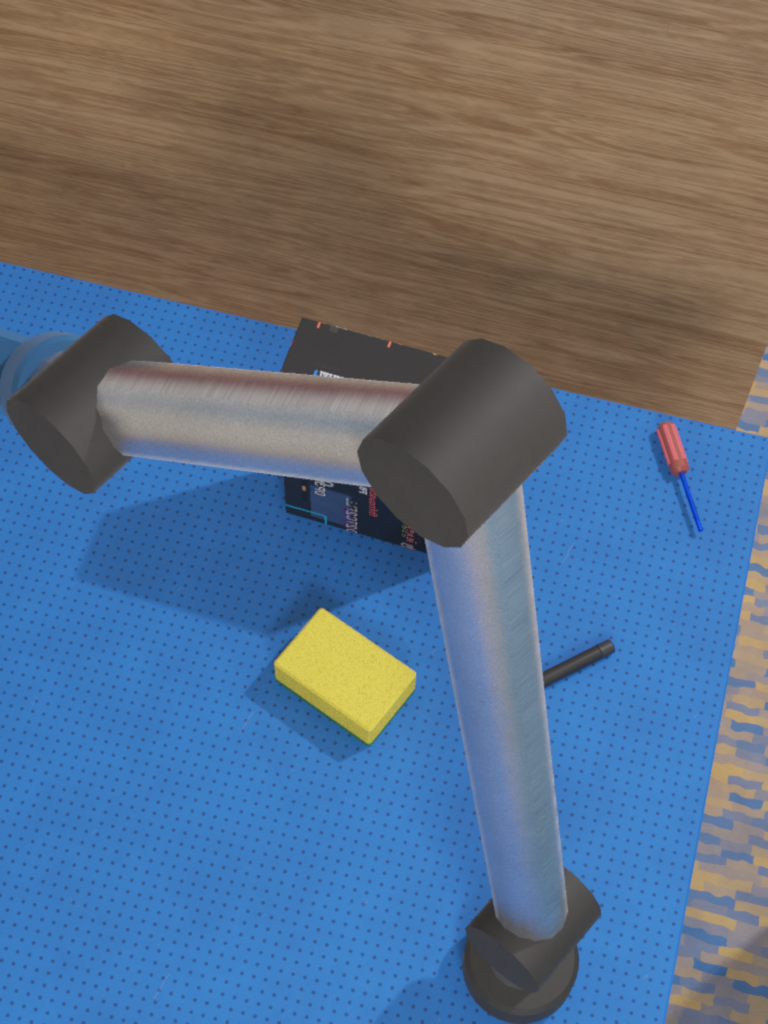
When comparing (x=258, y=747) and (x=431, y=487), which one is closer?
(x=431, y=487)

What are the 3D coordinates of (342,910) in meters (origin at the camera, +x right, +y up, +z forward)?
(-0.032, -0.311, 1.403)

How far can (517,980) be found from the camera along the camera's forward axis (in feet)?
4.159

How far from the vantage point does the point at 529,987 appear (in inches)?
49.55

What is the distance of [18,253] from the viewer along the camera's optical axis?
2298mm

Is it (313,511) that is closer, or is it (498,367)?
(498,367)

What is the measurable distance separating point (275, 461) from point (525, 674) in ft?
0.631

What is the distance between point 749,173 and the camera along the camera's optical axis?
1821 millimetres

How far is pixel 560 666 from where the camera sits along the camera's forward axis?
149.3 centimetres

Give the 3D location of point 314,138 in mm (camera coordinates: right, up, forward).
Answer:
(-75, 406, 1950)

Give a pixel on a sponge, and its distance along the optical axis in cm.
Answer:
[345,677], 145.8 cm

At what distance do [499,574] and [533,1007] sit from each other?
0.574m

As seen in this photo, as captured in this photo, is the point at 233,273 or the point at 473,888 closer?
the point at 473,888

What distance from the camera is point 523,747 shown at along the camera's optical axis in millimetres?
1017

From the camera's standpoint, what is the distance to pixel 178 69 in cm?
191.0

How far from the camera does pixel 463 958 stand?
4.477 ft

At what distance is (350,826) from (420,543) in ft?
0.836

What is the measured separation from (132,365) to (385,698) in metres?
0.580
